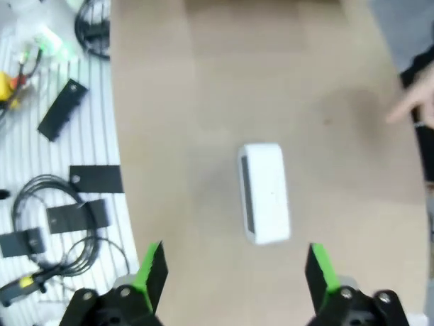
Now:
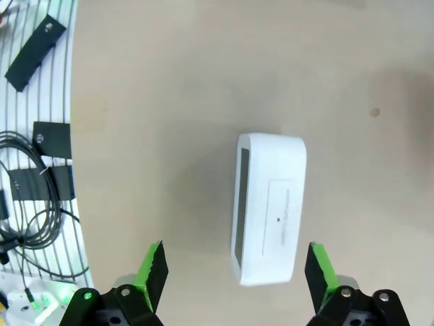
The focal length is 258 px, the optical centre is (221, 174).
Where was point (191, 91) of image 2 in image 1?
[202, 128]
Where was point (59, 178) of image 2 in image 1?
[95, 210]
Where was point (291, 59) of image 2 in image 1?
[264, 98]
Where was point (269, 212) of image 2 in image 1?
[266, 190]
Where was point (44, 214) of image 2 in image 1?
[82, 243]
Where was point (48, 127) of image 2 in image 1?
[82, 169]
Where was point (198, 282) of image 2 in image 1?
[224, 262]
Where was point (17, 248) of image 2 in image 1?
[54, 277]
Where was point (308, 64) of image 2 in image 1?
[276, 99]
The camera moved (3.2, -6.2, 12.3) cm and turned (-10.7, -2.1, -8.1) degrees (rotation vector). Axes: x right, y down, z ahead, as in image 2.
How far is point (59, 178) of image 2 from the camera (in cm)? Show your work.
In image 1: (95, 210)
Lens distortion: too large to triangulate
Depth by eye: about 38.6 cm
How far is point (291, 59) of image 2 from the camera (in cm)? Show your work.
In image 1: (264, 98)
Lens distortion: too large to triangulate
Depth by eye: about 25.6 cm
